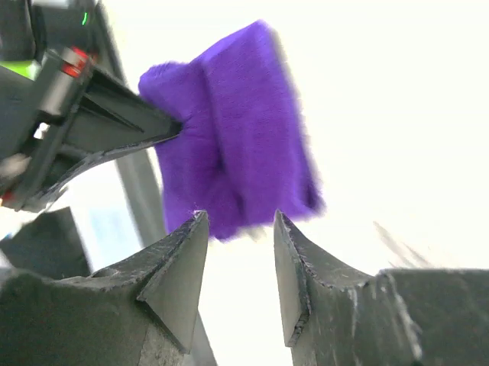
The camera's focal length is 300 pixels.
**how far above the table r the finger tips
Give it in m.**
0.075m

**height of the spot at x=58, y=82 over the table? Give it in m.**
0.118m

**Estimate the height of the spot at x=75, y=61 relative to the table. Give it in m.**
0.105m

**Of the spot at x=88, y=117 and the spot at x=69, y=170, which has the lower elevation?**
the spot at x=88, y=117

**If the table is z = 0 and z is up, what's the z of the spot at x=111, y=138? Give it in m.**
0.089m

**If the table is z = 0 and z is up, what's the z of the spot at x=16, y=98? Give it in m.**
0.140m

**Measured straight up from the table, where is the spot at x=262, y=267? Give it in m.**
0.000m

